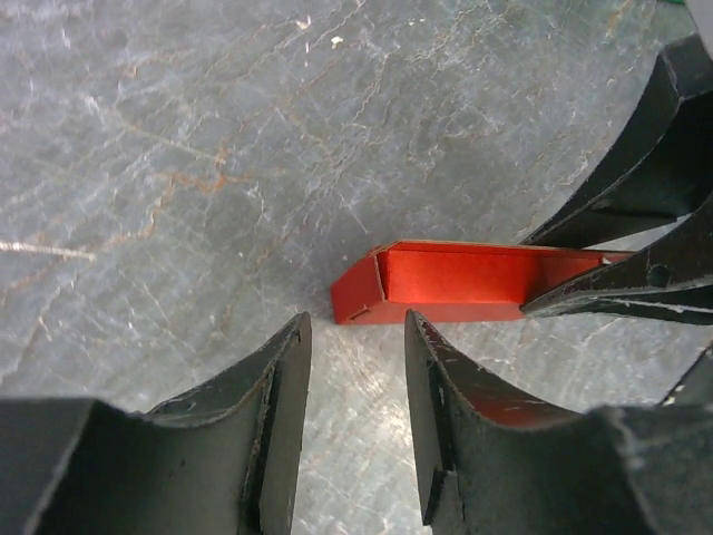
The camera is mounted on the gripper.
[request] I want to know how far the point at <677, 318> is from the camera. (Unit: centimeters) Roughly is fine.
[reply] about 19 centimeters
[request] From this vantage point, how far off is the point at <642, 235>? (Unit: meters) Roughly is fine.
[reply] about 0.36 meters
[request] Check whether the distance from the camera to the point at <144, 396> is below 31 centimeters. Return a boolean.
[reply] true
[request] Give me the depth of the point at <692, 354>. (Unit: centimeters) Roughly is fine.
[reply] about 34 centimeters
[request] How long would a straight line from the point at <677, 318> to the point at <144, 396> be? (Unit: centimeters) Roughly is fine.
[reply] about 26 centimeters
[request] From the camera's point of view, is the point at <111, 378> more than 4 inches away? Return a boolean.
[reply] true
